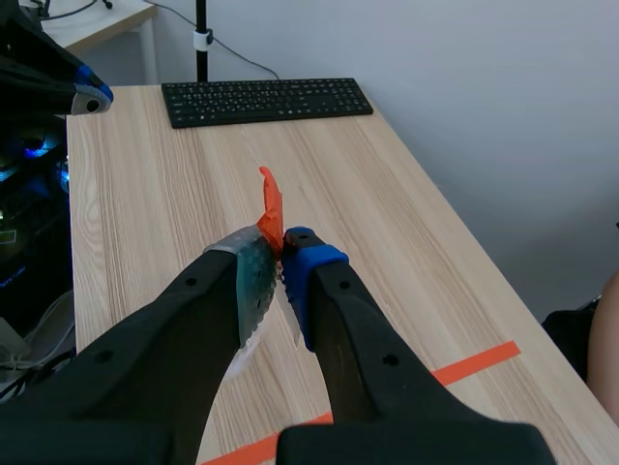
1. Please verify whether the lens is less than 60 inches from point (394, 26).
yes
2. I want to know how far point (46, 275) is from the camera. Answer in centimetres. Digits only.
104.4
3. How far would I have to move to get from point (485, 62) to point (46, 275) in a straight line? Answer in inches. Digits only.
48.2
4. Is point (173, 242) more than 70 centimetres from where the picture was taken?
no
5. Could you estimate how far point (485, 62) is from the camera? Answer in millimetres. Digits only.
766
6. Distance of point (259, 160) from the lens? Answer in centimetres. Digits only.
65.6
